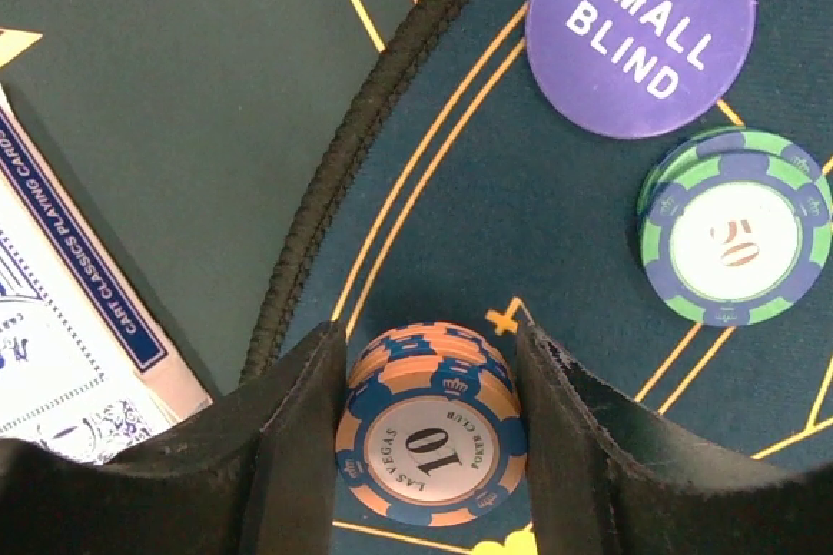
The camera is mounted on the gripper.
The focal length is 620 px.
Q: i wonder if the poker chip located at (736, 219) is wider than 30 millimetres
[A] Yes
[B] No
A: A
